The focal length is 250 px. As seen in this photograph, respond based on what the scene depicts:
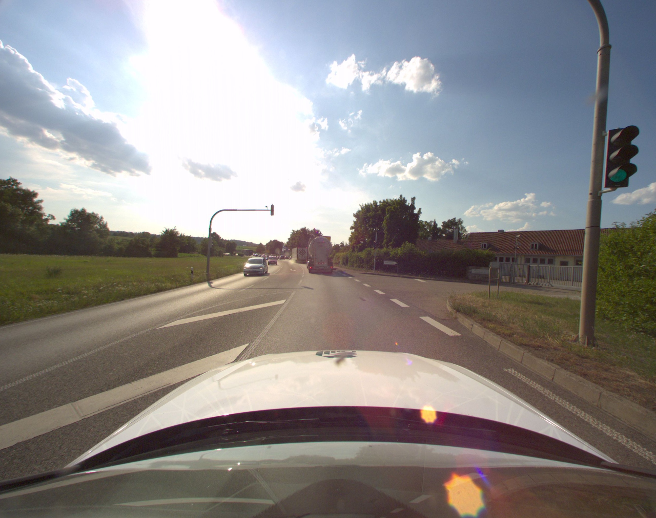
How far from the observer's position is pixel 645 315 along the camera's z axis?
444 cm

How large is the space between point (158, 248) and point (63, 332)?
82.5 m

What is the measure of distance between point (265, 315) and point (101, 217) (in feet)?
234

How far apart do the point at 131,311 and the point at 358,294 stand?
785 cm

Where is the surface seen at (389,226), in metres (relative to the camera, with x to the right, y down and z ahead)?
(7.27, -3.93, 31.44)

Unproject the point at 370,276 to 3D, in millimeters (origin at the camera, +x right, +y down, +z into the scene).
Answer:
(3565, 1726, 22878)

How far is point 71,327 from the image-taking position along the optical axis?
19.0 feet

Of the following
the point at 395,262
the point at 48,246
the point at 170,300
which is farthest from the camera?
the point at 48,246

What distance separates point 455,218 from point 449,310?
71870mm

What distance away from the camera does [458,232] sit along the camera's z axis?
59410 mm

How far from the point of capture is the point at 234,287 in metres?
13.4

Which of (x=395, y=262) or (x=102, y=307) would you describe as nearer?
(x=102, y=307)

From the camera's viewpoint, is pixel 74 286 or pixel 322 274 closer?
pixel 74 286

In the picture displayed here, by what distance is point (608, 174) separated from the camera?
3678 mm

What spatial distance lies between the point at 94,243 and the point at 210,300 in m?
59.9

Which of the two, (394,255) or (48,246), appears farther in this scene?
(48,246)

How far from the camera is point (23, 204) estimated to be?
42.3 metres

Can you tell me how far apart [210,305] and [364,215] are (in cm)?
3299

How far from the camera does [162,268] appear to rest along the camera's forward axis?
808 inches

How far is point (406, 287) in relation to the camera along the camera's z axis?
1396 cm

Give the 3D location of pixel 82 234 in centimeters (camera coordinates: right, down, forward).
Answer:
(-4828, -447, 4732)

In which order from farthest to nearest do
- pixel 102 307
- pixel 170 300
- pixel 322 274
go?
1. pixel 322 274
2. pixel 170 300
3. pixel 102 307

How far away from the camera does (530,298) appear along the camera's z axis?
10.1 metres
